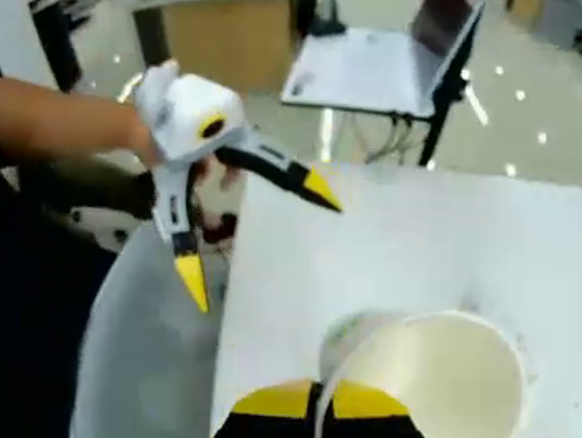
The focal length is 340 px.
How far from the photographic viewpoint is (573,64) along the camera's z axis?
299.7 cm

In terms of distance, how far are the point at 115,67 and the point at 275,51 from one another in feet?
5.794

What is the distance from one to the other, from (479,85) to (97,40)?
13.469 ft

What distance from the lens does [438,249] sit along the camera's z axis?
1.793 ft

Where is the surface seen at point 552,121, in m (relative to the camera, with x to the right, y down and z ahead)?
(2.197, -0.860, 2.145)

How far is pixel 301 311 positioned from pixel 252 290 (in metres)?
0.083

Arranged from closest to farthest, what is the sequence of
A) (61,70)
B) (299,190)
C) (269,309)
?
(299,190) → (269,309) → (61,70)

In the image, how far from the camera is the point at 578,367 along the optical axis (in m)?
0.391

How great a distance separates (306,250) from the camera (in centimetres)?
55.2

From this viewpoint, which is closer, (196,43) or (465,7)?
(465,7)

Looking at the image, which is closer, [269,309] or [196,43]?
[269,309]

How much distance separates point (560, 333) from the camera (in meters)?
0.432

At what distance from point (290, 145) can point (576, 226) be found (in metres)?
1.479

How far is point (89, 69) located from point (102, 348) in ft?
10.971

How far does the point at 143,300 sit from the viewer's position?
0.402 metres

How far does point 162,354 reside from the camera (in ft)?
1.369

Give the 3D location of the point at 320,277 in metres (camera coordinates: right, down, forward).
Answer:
(0.046, 0.092, 0.522)

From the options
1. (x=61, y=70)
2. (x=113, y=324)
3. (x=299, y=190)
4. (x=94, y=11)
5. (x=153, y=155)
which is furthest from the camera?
(x=94, y=11)

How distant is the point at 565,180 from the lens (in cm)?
176.0

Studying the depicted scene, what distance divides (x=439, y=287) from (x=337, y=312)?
0.175 m

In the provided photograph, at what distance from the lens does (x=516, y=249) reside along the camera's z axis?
53.8cm

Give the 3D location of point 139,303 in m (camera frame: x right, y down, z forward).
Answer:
(-0.197, 0.106, 0.394)
